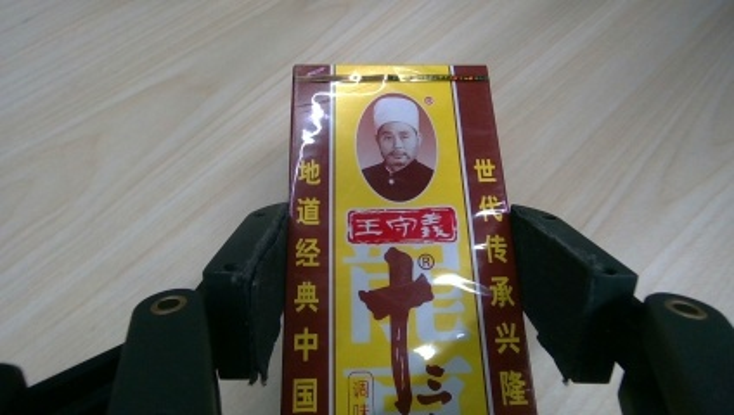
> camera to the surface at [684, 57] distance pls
It's roughly 17 centimeters from the lens.
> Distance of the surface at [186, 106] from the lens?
Approximately 17 centimeters.
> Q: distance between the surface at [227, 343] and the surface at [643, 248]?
Roughly 15 centimeters in a straight line.
